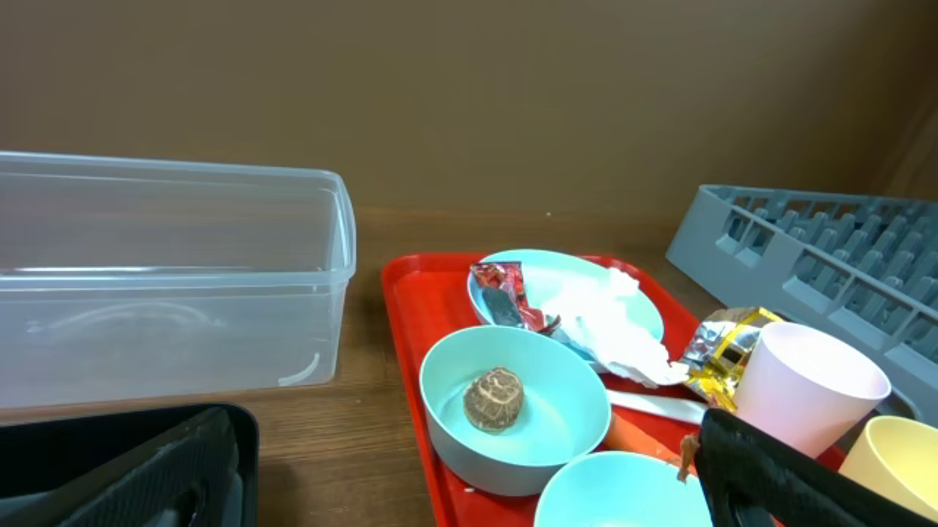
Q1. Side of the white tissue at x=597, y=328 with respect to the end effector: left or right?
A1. right

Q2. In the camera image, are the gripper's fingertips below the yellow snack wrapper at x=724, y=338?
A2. yes

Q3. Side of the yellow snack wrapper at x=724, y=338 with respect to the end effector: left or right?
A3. right

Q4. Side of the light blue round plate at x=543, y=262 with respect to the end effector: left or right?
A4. right

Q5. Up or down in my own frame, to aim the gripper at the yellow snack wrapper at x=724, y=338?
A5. down

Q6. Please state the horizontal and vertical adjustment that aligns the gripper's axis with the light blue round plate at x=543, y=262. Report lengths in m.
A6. right: 0.079 and down: 0.153

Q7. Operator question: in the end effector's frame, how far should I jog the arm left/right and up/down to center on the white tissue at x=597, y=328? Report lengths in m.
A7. right: 0.096 and down: 0.128

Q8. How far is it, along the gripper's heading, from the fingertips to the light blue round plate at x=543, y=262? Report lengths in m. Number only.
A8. 0.396

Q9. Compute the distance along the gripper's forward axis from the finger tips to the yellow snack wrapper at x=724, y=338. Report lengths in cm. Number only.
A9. 23.5

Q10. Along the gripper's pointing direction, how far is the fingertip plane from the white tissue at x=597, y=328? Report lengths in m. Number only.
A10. 0.229

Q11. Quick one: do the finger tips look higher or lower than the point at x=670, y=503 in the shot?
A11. higher

